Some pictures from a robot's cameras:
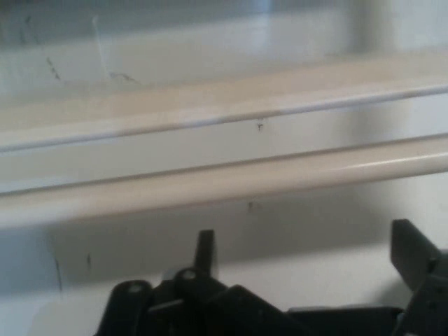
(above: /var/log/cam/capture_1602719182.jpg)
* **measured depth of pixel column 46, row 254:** 326 mm
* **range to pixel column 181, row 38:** 380 mm
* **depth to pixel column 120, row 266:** 321 mm
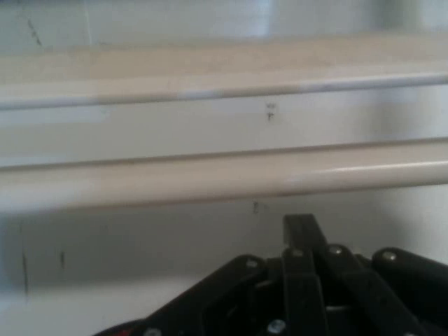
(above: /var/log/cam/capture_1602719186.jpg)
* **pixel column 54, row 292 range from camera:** 267 mm
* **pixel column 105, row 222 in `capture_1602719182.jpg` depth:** 332 mm
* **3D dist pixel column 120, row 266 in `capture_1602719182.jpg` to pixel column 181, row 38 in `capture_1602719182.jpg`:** 202 mm
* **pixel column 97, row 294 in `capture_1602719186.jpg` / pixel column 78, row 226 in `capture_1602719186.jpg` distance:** 46 mm
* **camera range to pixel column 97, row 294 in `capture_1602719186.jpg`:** 267 mm
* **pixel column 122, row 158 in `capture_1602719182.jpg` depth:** 348 mm
